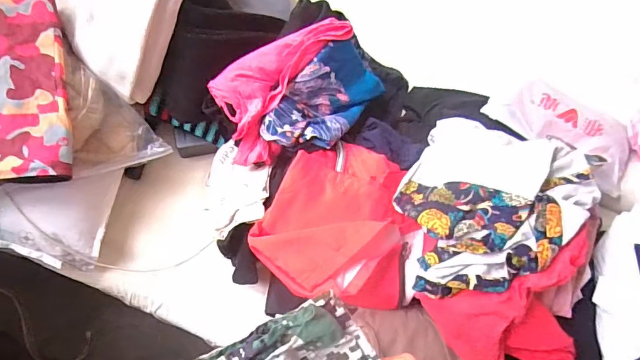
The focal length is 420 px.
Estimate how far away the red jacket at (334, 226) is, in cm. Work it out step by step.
Edges: (251, 228), (419, 228)
Physical size: about 27.0 cm
Apparent size = 419 - 251 = 168 px
Depth = focal length * physical size / apparent size = 420 * 27.0 / 168 = 67.5 cm
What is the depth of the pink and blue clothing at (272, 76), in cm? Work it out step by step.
Edges: (331, 18), (237, 165)
Physical size: about 30.2 cm
Apparent size = sqrt((331 - 237)^2 + (165 - 18)^2) = 174 px
Depth = focal length * physical size / apparent size = 420 * 30.2 / 174 = 72.9 cm
